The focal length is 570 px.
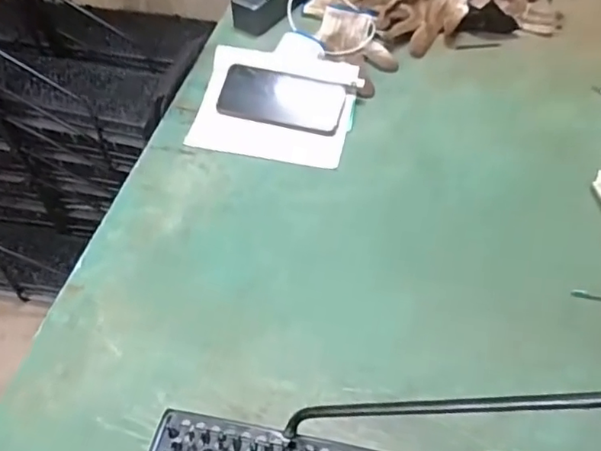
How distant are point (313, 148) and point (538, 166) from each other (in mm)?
278

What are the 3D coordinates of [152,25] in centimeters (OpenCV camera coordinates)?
(-31.7, -42.7, 122.2)

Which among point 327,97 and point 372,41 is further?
point 372,41

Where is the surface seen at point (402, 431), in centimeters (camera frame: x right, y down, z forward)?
(8.8, 17.8, 49.3)

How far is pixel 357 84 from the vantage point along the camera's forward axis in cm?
77.2

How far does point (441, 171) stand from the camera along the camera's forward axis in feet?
2.28

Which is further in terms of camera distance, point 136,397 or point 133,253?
point 133,253

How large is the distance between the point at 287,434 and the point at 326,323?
7.04 inches

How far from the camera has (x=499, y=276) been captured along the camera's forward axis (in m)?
0.62

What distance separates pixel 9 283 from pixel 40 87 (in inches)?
18.56

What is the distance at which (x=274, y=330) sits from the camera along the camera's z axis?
22.58 inches

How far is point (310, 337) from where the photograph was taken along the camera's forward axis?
57.5 centimetres

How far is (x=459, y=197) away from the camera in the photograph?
674 millimetres

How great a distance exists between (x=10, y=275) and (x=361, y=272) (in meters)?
0.99

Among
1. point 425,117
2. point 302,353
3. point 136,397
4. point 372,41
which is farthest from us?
point 372,41

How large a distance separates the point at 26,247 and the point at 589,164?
115.4 centimetres

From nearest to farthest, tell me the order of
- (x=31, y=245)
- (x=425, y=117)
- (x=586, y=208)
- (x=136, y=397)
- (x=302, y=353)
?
(x=136, y=397) → (x=302, y=353) → (x=586, y=208) → (x=425, y=117) → (x=31, y=245)

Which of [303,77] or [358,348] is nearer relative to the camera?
[358,348]

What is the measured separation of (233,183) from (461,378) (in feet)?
1.12

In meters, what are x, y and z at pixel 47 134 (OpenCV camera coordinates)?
(-0.525, -0.189, 1.189)

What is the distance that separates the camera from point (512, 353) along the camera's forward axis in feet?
1.82

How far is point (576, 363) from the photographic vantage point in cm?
53.7

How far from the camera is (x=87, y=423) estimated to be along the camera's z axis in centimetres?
50.4
